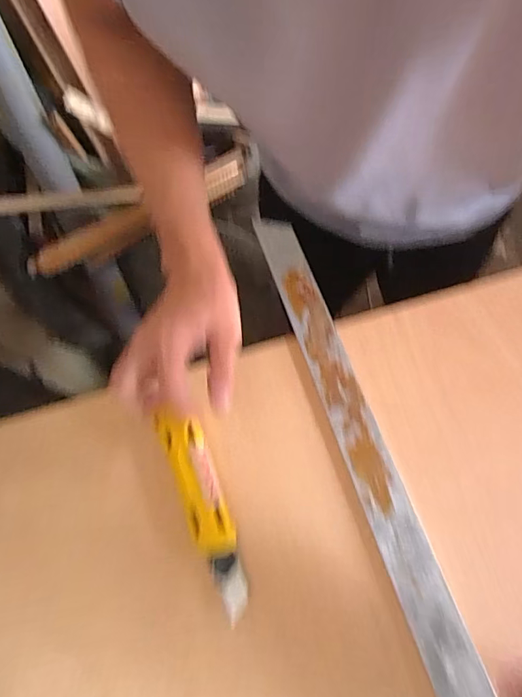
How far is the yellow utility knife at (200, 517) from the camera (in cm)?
33.5
